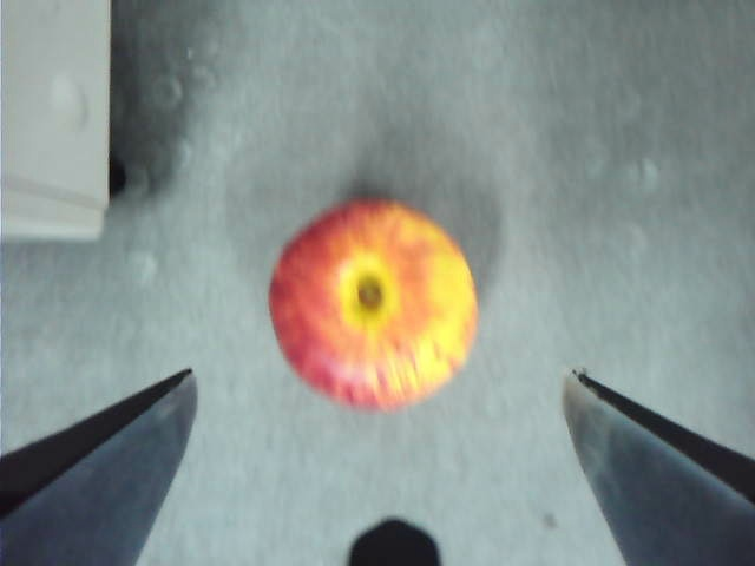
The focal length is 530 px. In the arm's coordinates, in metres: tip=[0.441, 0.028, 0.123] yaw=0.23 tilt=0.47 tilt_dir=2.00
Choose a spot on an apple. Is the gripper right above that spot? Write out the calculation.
Apple: pixel (373, 304)
Going straight down, the gripper lands at: (398, 369)
Error right in the image ≈ -0.008 m
Error up in the image ≈ 0.021 m
Image right, in the arm's axes = (cos(yaw), sin(yaw)) = (cos(0.23), sin(0.23)) = (0.974, 0.228)
Image up, in the arm's axes = (-sin(yaw), cos(yaw)) = (-0.228, 0.974)
Move = error right × image right + error up × image up = -0.008 × (0.974, 0.228) + 0.021 × (-0.228, 0.974) = (-0.013, 0.019) m
Goal = tip + move = (0.441, 0.028) + (-0.013, 0.019) = (0.428, 0.047) m
Length of the move = √((-0.013)² + 0.019²) = 0.023 m
Lined up (within 0.02 m)? 0.023 ≥ 0.02, so no
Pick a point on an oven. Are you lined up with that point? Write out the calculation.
Oven: pixel (52, 117)
Going straight down, the gripper lands at: (398, 369)
Error right in the image ≈ -0.115 m
Error up in the image ≈ 0.082 m
Image right, in the arm's axes = (cos(yaw), sin(yaw)) = (cos(0.23), sin(0.23)) = (0.974, 0.228)
Image up, in the arm's axes = (-sin(yaw), cos(yaw)) = (-0.228, 0.974)
Move = error right × image right + error up × image up = -0.115 × (0.974, 0.228) + 0.082 × (-0.228, 0.974) = (-0.131, 0.054) m
Goal = tip + move = (0.441, 0.028) + (-0.131, 0.054) = (0.310, 0.082) m
Length of the move = √((-0.131)² + 0.054²) = 0.142 m
Lined up (within 0.02 m)? 0.142 ≥ 0.02, so no
